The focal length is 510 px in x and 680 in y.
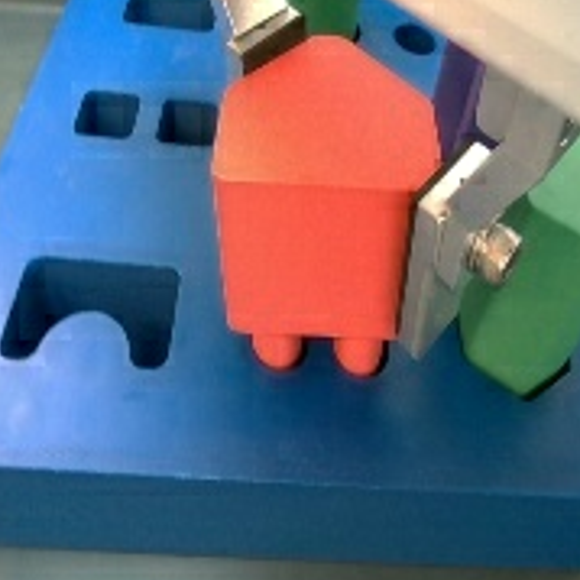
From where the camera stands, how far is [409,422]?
157 mm

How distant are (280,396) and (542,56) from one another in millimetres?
109

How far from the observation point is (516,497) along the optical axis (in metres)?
0.148

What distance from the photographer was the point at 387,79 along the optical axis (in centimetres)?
14.2

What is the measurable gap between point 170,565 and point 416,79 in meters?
0.205

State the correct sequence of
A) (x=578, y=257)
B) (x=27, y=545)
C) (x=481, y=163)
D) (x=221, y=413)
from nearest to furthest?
(x=481, y=163), (x=578, y=257), (x=221, y=413), (x=27, y=545)

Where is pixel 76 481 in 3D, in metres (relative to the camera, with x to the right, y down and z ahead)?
(-0.061, 0.041, 0.146)

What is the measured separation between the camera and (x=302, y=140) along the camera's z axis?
0.419 feet

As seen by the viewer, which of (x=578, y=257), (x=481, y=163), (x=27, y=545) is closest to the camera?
(x=481, y=163)

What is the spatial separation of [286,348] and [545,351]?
0.266 ft

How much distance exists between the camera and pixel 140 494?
0.150m

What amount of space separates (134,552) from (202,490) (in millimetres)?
50

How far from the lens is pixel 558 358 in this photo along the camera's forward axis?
0.508 feet

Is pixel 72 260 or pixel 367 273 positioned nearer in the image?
pixel 367 273

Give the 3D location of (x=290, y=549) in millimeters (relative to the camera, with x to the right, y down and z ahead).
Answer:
(0, 68, 174)

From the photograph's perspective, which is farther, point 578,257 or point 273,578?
point 273,578

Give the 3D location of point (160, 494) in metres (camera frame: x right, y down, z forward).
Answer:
(-0.038, 0.046, 0.150)

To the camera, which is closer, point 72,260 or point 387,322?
point 387,322

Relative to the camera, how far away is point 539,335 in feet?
0.491

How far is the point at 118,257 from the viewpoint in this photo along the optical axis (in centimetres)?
18.2

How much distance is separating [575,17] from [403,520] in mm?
124

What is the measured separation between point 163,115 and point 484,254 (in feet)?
0.528

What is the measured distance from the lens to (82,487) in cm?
14.8
